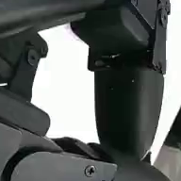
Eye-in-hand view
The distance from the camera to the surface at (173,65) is 65.7 centimeters.
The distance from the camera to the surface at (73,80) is 36.1 centimeters.
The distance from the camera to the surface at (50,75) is 32.5 centimeters.
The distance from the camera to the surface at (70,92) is 36.5 centimeters.
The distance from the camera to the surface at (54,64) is 32.4 centimeters.
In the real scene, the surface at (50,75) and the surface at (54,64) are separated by 1.0 centimeters, point to point.
